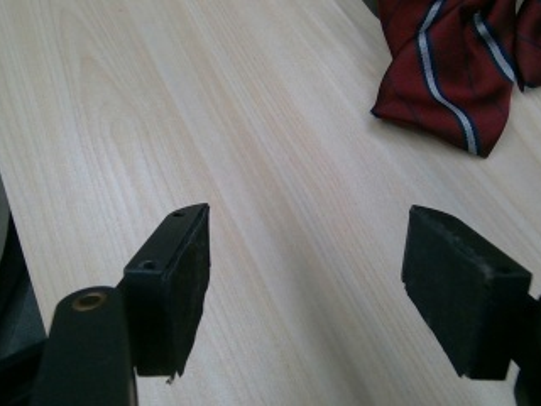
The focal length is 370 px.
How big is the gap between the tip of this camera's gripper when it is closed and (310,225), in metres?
0.069

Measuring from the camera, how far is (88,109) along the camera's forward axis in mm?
213

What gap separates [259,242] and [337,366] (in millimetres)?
66

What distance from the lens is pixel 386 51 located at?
20.2 cm

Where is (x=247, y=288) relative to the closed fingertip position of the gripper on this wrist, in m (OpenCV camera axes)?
(-0.020, 0.032, 0.063)

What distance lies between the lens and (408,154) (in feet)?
0.607

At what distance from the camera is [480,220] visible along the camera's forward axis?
0.173 m

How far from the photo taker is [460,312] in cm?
7.8

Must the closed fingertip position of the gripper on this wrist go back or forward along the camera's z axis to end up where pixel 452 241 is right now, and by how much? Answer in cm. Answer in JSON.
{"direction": "back", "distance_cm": 3.0}

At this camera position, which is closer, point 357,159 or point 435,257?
point 435,257

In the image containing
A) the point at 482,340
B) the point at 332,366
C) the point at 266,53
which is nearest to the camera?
the point at 482,340

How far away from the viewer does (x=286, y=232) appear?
0.593 feet

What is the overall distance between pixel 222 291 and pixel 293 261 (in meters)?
0.037

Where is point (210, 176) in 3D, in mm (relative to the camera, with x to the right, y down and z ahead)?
(-31, -14, 193)

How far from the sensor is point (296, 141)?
0.193 m

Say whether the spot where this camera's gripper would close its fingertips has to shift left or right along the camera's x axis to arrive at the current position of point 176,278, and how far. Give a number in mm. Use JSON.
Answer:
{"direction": "left", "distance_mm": 28}

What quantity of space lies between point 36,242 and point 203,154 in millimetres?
100

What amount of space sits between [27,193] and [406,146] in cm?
20.6

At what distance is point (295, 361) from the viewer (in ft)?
0.540

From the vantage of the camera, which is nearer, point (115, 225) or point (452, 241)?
point (452, 241)

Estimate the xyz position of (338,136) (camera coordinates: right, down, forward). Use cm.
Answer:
(3.6, -3.5, 19.2)

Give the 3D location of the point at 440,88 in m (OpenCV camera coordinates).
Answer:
(0.085, -0.057, 0.183)

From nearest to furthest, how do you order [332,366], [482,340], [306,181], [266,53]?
[482,340], [332,366], [306,181], [266,53]

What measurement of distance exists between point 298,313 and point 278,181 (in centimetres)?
6.5

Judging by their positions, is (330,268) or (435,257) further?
(330,268)

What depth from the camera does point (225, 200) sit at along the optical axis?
0.188m

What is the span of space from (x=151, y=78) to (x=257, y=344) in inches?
6.23
